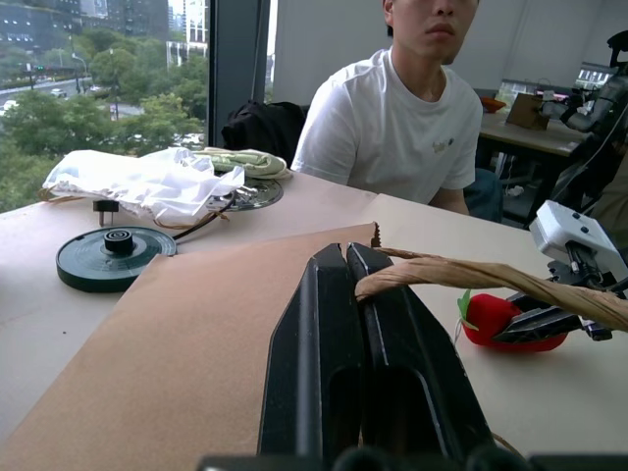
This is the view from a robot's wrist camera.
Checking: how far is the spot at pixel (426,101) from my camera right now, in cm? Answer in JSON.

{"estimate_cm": 80.7}

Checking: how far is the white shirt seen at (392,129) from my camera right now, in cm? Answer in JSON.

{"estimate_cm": 81.9}

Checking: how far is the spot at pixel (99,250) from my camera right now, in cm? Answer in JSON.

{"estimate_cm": 39.6}

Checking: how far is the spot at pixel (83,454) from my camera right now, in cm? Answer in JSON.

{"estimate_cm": 13.0}

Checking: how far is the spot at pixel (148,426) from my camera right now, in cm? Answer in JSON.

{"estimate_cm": 14.0}

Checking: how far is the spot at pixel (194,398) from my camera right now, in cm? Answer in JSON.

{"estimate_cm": 14.7}

